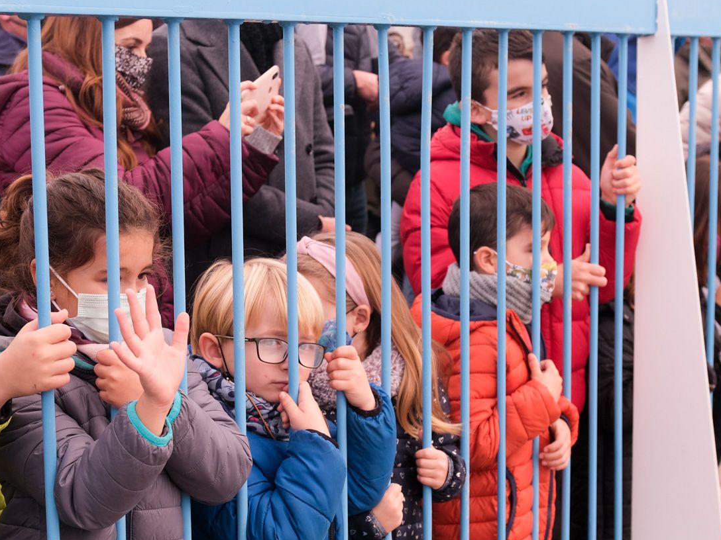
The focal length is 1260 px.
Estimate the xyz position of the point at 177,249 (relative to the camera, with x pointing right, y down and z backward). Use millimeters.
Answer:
(-302, -35, -2072)

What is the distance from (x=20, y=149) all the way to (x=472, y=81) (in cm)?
123

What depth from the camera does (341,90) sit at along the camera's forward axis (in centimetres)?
230

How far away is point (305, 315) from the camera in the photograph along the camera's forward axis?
7.94 ft

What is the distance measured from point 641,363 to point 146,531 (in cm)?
159

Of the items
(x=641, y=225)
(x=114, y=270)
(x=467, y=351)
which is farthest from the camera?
(x=641, y=225)

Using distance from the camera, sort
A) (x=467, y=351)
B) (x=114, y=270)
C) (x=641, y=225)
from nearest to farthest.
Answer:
(x=114, y=270) → (x=467, y=351) → (x=641, y=225)

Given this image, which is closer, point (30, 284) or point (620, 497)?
point (30, 284)

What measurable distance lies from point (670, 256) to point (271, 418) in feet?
4.16

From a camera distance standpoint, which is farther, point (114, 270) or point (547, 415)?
point (547, 415)

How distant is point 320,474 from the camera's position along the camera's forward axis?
2.28m

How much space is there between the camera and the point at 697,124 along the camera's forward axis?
453 cm

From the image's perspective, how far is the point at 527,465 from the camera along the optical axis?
121 inches

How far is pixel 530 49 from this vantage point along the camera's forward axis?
10.7 ft

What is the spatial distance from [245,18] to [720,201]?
2135 mm

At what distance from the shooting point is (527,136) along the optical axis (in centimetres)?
323

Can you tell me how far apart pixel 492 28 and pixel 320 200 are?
1146 mm

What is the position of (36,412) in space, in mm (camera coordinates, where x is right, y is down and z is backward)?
(-525, 232, -2012)

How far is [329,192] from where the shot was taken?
379cm

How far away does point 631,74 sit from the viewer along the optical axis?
4623mm

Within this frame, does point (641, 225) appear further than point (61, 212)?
Yes

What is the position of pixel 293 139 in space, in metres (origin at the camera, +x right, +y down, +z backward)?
(-0.12, -0.24, -2.28)

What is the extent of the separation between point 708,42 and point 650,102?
97.9 inches
